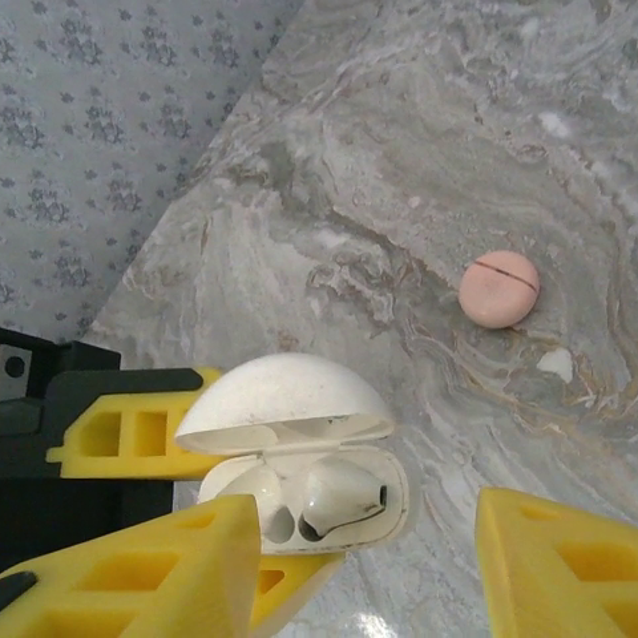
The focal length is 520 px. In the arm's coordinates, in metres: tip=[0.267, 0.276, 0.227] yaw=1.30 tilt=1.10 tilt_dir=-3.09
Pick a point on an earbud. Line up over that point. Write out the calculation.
Earbud: pixel (347, 495)
Going straight down, the gripper lands at: (394, 524)
Gap right in the picture ≈ -0.006 m
Gap up in the picture ≈ 0.004 m
Picture right, in the arm's axes = (cos(yaw), sin(yaw)) = (cos(1.30), sin(1.30)) = (0.267, 0.964)
Picture up, in the arm's axes = (-sin(yaw), cos(yaw)) = (-0.964, 0.267)
Move = gap right × picture right + gap up × picture up = -0.006 × (0.267, 0.964) + 0.004 × (-0.964, 0.267) = (-0.005, -0.005) m
Goal = tip + move = (0.267, 0.276) + (-0.005, -0.005) = (0.262, 0.271) m
Distance to move = √((-0.005)² + (-0.005)²) = 0.007 m
Already lined up (within 0.02 m)? 0.007 < 0.02, so yes
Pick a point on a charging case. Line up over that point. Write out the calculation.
Charging case: pixel (285, 412)
Going straight down, the gripper lands at: (394, 524)
Gap right in the picture ≈ -0.010 m
Gap up in the picture ≈ 0.018 m
Picture right, in the arm's axes = (cos(yaw), sin(yaw)) = (cos(1.30), sin(1.30)) = (0.267, 0.964)
Picture up, in the arm's axes = (-sin(yaw), cos(yaw)) = (-0.964, 0.267)
Move = gap right × picture right + gap up × picture up = -0.010 × (0.267, 0.964) + 0.018 × (-0.964, 0.267) = (-0.020, -0.005) m
Goal = tip + move = (0.267, 0.276) + (-0.020, -0.005) = (0.247, 0.271) m
Distance to move = √((-0.020)² + (-0.005)²) = 0.021 m
Already lined up (within 0.02 m)? 0.021 ≥ 0.02, so no
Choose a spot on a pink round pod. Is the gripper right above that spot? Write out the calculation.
Pink round pod: pixel (500, 285)
Going straight down, the gripper lands at: (394, 524)
Gap right in the picture ≈ -0.014 m, after correcting for the viewing angle (in raw pixels, the point is right of the landing spot)
Gap up in the picture ≈ 0.164 m
Picture right, in the arm's axes = (cos(yaw), sin(yaw)) = (cos(1.30), sin(1.30)) = (0.267, 0.964)
Picture up, in the arm's axes = (-sin(yaw), cos(yaw)) = (-0.964, 0.267)
Move = gap right × picture right + gap up × picture up = -0.014 × (0.267, 0.964) + 0.164 × (-0.964, 0.267) = (-0.162, 0.030) m
Goal = tip + move = (0.267, 0.276) + (-0.162, 0.030) = (0.105, 0.306) m
Distance to move = √((-0.162)² + 0.030²) = 0.165 m
Lined up (within 0.02 m)? 0.165 ≥ 0.02, so no
